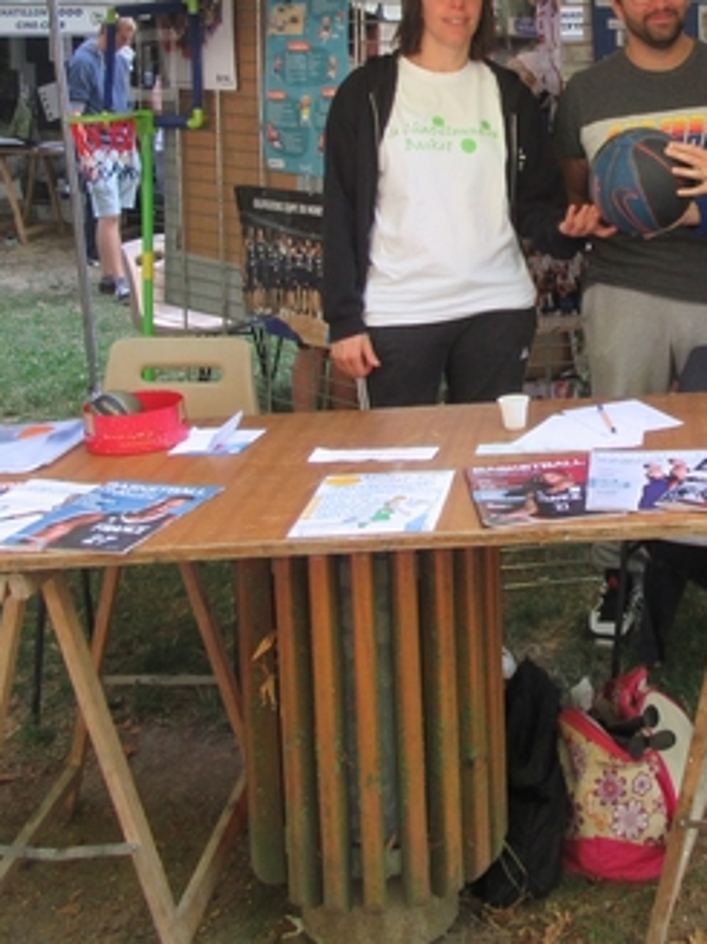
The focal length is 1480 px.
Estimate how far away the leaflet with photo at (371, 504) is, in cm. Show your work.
Endpoints: (287, 535), (454, 474)
Physical span ~ 29.4 cm
Span in pixels = sqrt((454 - 287)**2 + (535 - 474)**2) = 178 px
Distance = focal length * physical span / span in pixels = 1480 * 29.4 / 178 = 244.4 cm
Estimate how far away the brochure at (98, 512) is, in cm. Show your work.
Endpoints: (3, 545), (219, 488)
Physical span ~ 37.2 cm
Span in pixels = sqrt((219 - 3)**2 + (545 - 488)**2) = 223 px
Distance = focal length * physical span / span in pixels = 1480 * 37.2 / 223 = 246.9 cm
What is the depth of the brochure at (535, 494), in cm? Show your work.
Endpoints: (471, 497), (587, 482)
Physical span ~ 19.6 cm
Span in pixels = sqrt((587 - 471)**2 + (497 - 482)**2) = 117 px
Distance = focal length * physical span / span in pixels = 1480 * 19.6 / 117 = 247.9 cm
